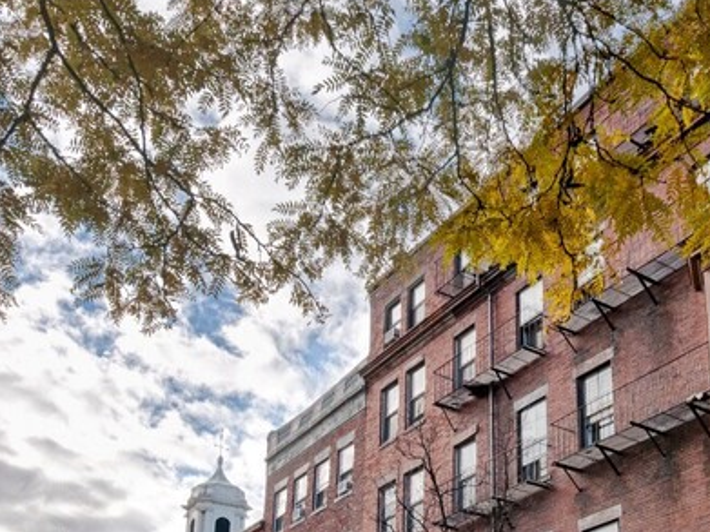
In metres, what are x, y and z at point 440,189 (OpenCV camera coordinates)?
(0.44, -0.37, 5.26)

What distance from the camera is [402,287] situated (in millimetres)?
29731

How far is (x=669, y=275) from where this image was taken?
1926 cm

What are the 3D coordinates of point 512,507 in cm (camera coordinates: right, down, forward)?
(356, 546, 2262)

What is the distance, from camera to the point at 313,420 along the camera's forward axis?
35.0 metres

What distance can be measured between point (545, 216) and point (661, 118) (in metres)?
0.73

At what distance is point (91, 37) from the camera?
5.32 meters

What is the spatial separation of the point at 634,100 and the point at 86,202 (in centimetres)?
270

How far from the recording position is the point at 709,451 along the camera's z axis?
17.4 m

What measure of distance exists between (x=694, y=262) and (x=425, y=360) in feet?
37.5

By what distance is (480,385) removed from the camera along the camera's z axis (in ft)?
80.5

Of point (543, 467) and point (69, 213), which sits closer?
point (69, 213)

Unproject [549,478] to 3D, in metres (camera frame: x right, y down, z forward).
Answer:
(4.14, 4.53, 21.33)

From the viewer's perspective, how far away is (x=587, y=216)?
504 centimetres

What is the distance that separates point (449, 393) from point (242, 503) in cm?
2413

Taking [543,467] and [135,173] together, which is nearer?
[135,173]

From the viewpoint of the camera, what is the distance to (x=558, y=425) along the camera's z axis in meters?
21.7

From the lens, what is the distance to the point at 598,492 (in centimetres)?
2002

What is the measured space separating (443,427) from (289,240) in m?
21.3

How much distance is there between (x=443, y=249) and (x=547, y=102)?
877 millimetres
